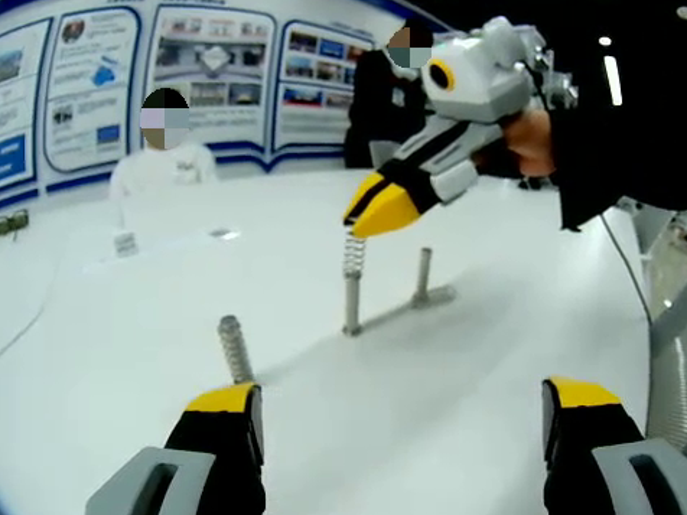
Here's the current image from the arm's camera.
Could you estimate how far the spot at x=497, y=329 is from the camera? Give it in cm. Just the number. 26.4
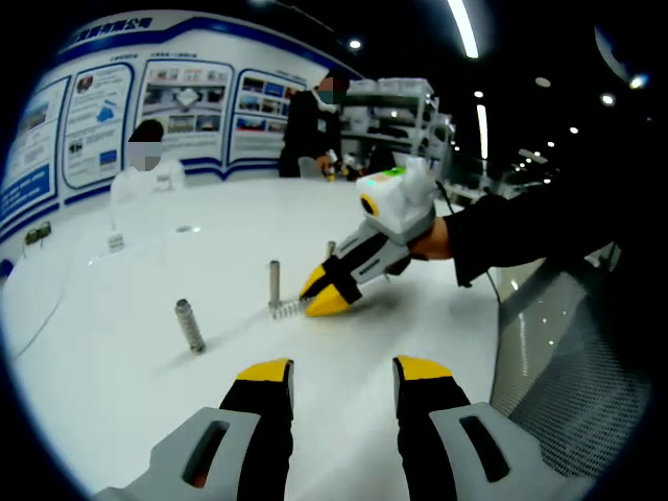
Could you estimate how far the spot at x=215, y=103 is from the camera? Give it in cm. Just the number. 148.8
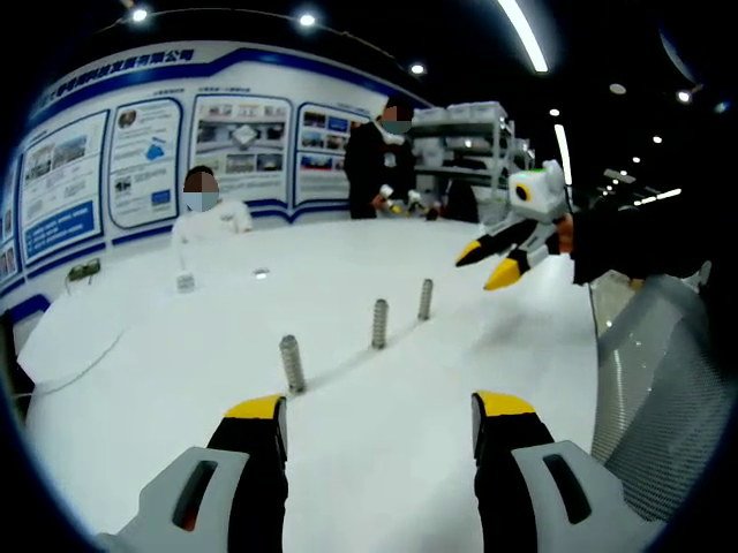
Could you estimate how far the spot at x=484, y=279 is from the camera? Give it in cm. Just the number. 51.5
